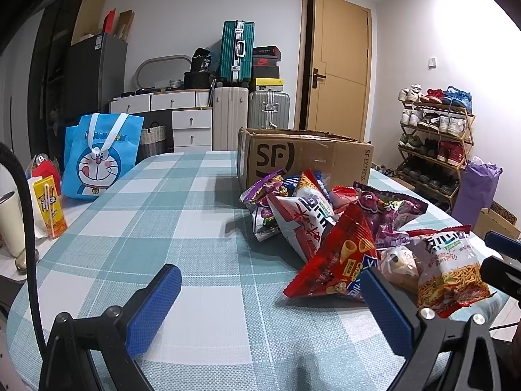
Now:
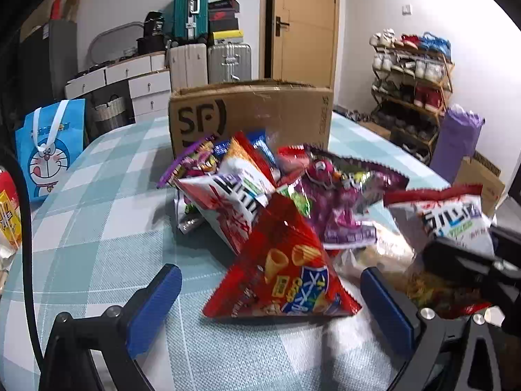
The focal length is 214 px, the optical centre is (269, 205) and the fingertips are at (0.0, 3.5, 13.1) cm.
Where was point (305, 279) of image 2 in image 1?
[364, 264]
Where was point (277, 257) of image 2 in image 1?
[350, 245]
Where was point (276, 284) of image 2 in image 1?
[347, 266]
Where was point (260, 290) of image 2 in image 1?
[335, 270]
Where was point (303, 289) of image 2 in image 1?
[362, 272]
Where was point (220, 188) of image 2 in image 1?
[303, 206]
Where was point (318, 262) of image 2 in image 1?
[373, 253]
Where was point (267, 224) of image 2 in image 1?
[344, 223]
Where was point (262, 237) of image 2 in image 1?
[340, 232]
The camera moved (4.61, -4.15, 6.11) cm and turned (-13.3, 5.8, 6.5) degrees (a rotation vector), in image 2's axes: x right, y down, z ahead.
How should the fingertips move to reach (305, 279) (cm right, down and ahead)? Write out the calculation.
Same point in image 1: (364, 264)
Lens distortion: significant, but it mostly cancels in the depth
Corrected for the turn = (364, 264) rotated by (13.3, -5.8, -6.5) degrees = (340, 203)
Parallax in y = 203 - 279 = -76 px
Pixels from centre = 203 - 205 = -2 px
Depth = (focal length · move down - pixels from centre · move ahead) / parallax = (214 · (-4.15) - (-2) · 6.11) / (-76) = (-888.1 - (-12.22)) / (-76) = -875.88 / (-76) = 11.5 cm
Right of the camera ≈ 2.0 cm
Down from the camera ≈ 4.2 cm
From the fingertips = (right, down, depth) - fingertips = (2.0, 4.2, 11.5) - (0.0, 3.5, 13.1) = (2.0, 0.7, -1.6) cm
Would the fingertips close on that exact spot? maybe
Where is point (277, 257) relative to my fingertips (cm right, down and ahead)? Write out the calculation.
Same point in image 1: (350, 245)
Lens distortion: small
Corrected for the turn = (350, 245) rotated by (13.3, -5.8, -6.5) degrees = (326, 187)
Parallax in y = 187 - 257 = -70 px
Pixels from centre = 187 - 205 = -18 px
Depth = (focal length · move down - pixels from centre · move ahead) / parallax = (214 · (-4.15) - (-18) · 6.11) / (-70) = (-888.1 - (-109.98)) / (-70) = -778.12 / (-70) = 11.1 cm
Right of the camera = (x - centre x) · depth / focal length = (277 - 269) · 11.1 / 214 = 0.4 cm
Down from the camera = (y - centre y) · depth / focal length = (257 - 205) · 11.1 / 214 = 2.7 cm
From the fingertips = (right, down, depth) - fingertips = (0.4, 2.7, 11.1) - (0.0, 3.5, 13.1) = (0.4, -0.8, -2.0) cm
Would the fingertips close on that exact spot? maybe
